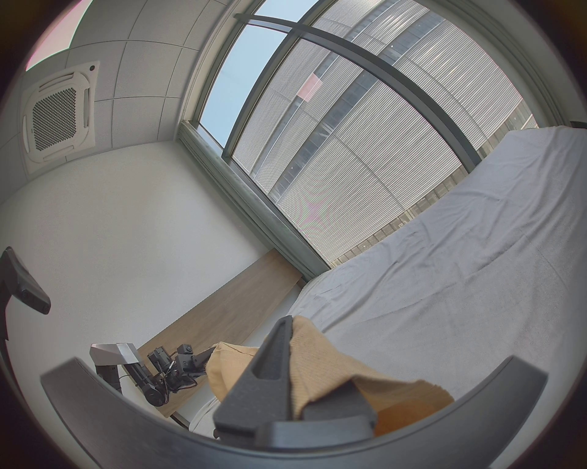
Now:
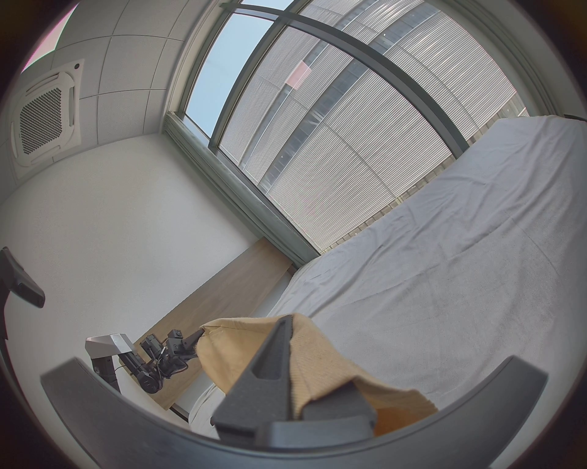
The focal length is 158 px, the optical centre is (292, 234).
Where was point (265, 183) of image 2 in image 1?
[275, 194]
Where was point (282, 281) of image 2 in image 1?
[291, 293]
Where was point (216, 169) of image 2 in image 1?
[229, 179]
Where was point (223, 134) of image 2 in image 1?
[237, 144]
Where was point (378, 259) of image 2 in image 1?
[393, 275]
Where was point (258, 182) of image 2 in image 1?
[268, 193]
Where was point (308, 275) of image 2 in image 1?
[319, 289]
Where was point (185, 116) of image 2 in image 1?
[199, 126]
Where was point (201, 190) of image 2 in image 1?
[213, 199]
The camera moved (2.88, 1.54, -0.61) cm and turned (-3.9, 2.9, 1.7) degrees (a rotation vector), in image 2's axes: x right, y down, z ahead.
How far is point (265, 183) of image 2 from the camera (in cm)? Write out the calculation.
Same point in image 1: (275, 194)
Lens distortion: small
Corrected for the turn = (275, 194) rotated by (3.9, -2.9, -1.7) degrees = (265, 183)
Shift in x = 265 - 265 = 0 px, too small to triangulate
Depth by eye ~ 147.9 cm
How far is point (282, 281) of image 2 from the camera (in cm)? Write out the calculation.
Same point in image 1: (291, 293)
Lens distortion: small
Corrected for the turn = (291, 293) rotated by (3.9, -2.9, -1.7) degrees = (285, 281)
Shift in x = 285 - 282 = 3 px, too small to triangulate
Depth by eye ~ 149.3 cm
